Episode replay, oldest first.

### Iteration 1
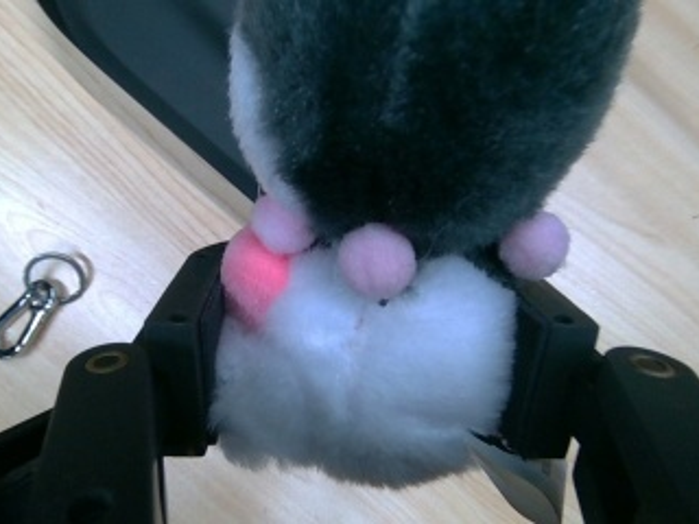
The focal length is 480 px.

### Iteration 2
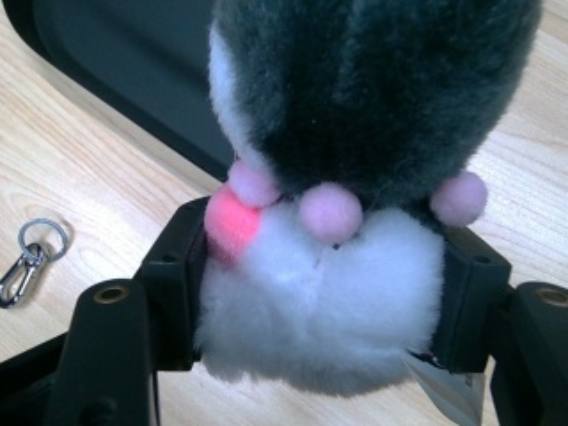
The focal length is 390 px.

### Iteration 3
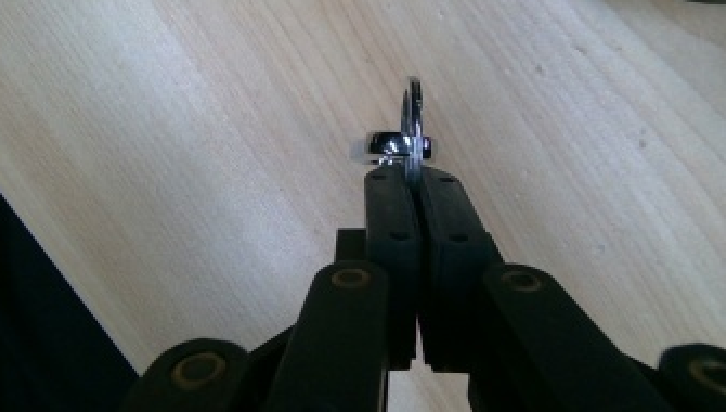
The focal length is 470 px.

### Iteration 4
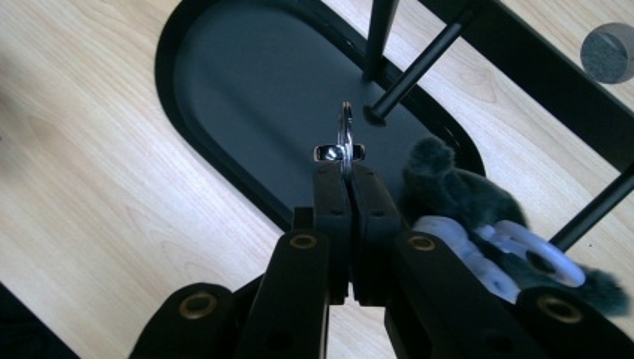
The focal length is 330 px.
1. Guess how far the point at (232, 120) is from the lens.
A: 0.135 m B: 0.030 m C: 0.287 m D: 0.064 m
C
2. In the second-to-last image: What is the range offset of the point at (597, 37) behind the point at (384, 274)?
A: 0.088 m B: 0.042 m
A
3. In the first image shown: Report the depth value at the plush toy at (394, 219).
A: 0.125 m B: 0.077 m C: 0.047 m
B
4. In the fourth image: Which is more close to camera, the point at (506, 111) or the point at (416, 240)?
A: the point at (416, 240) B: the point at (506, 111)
A
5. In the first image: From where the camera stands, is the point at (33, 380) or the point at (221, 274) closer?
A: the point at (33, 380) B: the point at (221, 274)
B
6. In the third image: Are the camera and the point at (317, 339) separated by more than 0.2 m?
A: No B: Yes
A
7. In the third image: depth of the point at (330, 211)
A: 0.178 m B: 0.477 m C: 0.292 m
A
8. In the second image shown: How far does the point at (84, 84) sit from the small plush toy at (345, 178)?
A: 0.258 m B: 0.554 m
A
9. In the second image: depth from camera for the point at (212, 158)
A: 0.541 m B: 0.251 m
B
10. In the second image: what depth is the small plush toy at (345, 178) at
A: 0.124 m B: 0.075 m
B
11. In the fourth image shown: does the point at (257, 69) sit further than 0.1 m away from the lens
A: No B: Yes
B
